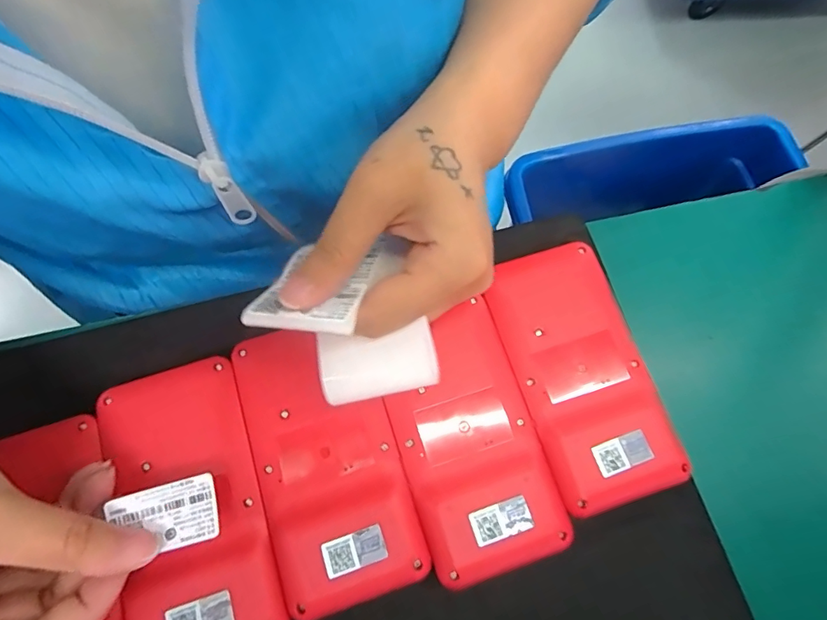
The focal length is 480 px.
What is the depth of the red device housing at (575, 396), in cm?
22.4
